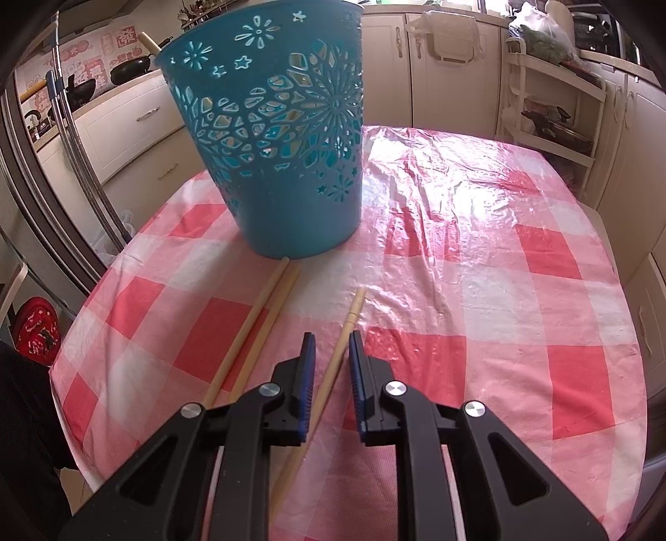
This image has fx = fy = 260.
what is distance of the spot at pixel <515, 240> to the camera
[A] 321 mm
[B] 636 mm
[C] 162 mm
[D] 1259 mm
Answer: C
Along the viewing direction, how far away is the desk at <478, 266>?
[A] 489 mm
[B] 152 mm
[C] 273 mm
[D] 85 mm
Answer: B
Which is further into the scene, the spot at pixel <232, 180> or the spot at pixel <209, 111>?
[A] the spot at pixel <232, 180>
[B] the spot at pixel <209, 111>
Answer: A
